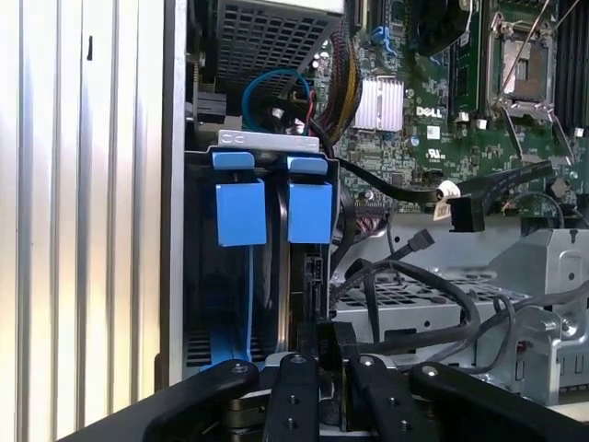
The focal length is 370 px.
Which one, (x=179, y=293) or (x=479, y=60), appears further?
(x=479, y=60)

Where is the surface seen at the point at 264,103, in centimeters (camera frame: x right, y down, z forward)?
(-1.9, -7.7, 23.0)

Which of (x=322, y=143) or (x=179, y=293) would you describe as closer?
(x=179, y=293)

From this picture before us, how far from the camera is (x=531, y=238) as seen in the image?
281mm

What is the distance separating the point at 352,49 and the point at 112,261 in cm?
23.5

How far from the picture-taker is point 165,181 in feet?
0.442

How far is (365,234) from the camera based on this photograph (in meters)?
0.306

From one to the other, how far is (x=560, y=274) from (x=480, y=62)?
0.635 ft

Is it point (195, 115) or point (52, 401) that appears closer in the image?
point (195, 115)

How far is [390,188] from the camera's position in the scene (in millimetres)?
204

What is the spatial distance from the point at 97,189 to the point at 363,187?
216 millimetres

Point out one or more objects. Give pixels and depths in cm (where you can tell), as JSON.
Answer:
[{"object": "black wire", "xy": [370, 305]}, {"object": "disk", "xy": [241, 212], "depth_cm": 15.3}]

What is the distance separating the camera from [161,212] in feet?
0.445

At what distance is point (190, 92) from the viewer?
0.522ft

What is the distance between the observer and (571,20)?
0.358 metres

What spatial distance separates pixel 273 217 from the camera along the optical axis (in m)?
0.170

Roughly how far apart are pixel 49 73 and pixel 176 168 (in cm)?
21.5

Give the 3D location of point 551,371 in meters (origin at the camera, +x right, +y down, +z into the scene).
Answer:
(0.138, 0.079, 0.194)
